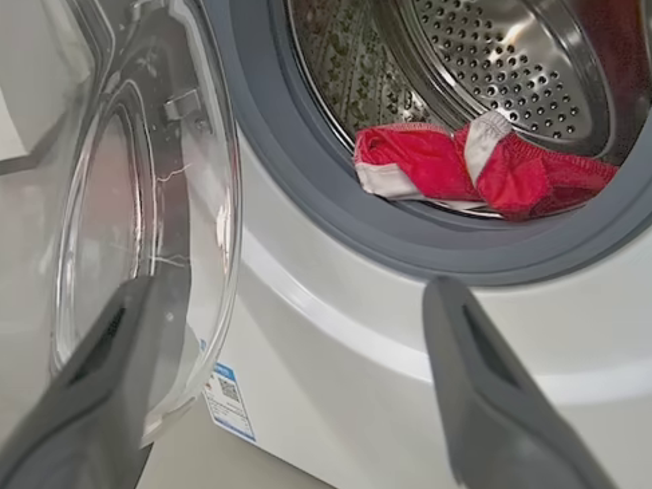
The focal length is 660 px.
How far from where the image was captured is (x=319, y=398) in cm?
58.7

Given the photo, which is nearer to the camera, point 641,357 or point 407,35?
point 641,357

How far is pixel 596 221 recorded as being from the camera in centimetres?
37.0

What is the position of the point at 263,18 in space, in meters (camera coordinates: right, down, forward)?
(-0.049, -0.170, 0.478)

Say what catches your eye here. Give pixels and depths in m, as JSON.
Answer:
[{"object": "clothes", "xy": [486, 165], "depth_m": 0.468}]

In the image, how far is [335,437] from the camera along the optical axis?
0.605 metres

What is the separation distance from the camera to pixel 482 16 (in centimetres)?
68.1

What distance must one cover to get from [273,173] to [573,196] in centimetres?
21.5

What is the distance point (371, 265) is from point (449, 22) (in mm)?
339

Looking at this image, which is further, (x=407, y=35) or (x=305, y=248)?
(x=407, y=35)

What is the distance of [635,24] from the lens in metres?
0.620

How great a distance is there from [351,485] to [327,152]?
1.029ft

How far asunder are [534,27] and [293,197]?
1.142ft

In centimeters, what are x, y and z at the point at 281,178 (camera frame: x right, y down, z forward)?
(-3.6, -5.1, 50.4)

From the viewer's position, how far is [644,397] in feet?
1.274

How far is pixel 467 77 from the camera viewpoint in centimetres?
72.1

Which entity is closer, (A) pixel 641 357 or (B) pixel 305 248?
(A) pixel 641 357

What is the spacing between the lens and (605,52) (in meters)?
0.661
